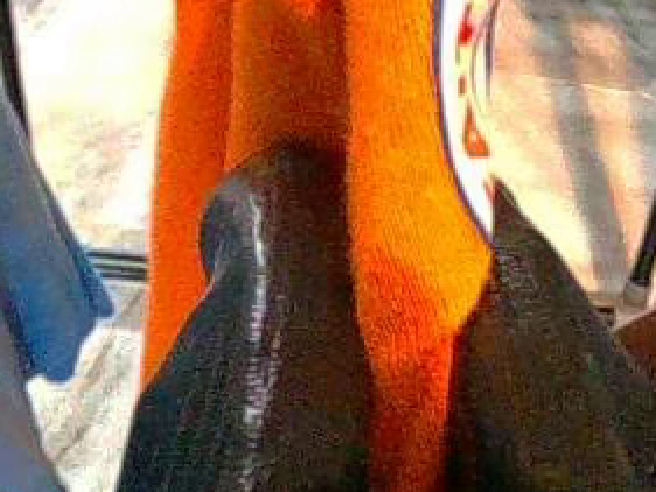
<question>Can you measure the spot at pixel x=225, y=131 to the spot at pixel x=437, y=239, in centimeters?</question>
<answer>4.4 cm</answer>
<question>Camera distance of the spot at pixel x=225, y=131, in centimeters?</question>
<answer>10.3 cm</answer>
<question>Depth reading at the spot at pixel x=437, y=239, in centimeters?</question>
<answer>6.5 cm</answer>
<question>I want to know how far the spot at pixel x=545, y=285 is from the camera. I need it in centimeters.</question>
<answer>6.8 cm</answer>
<question>Say the depth of the spot at pixel x=185, y=26. I need it in centimeters.</question>
<answer>10.2 cm</answer>
